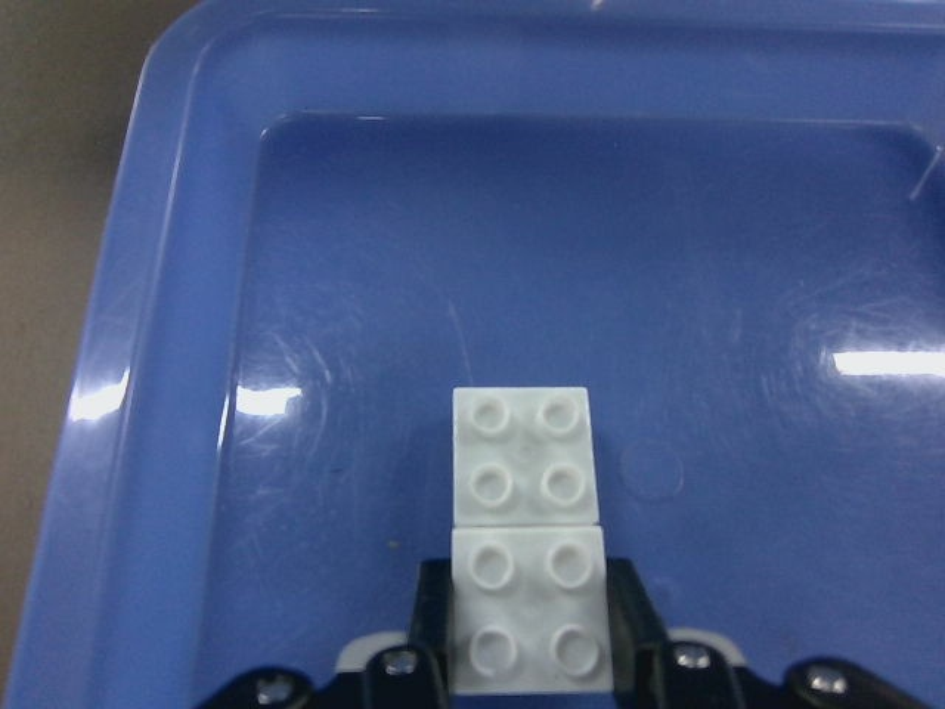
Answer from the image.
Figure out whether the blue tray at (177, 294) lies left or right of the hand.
Left
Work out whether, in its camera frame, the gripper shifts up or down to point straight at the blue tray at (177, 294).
Up
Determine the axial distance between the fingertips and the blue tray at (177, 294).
0.019 meters
